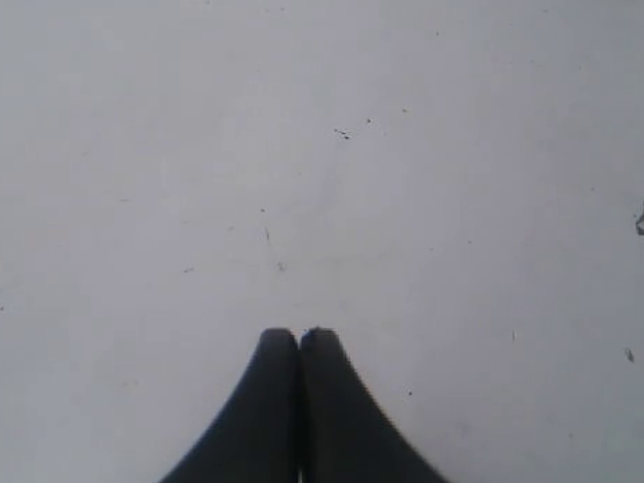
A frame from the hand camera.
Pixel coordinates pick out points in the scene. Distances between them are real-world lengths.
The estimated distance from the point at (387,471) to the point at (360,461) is 0.003 m.
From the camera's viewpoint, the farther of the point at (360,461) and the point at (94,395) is the point at (94,395).
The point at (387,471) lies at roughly 0.077 m from the camera.
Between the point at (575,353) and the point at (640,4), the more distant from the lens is the point at (640,4).
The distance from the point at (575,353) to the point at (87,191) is 0.199 m.
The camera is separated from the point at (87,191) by 0.279 m.
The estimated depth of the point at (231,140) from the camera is 0.304 m.
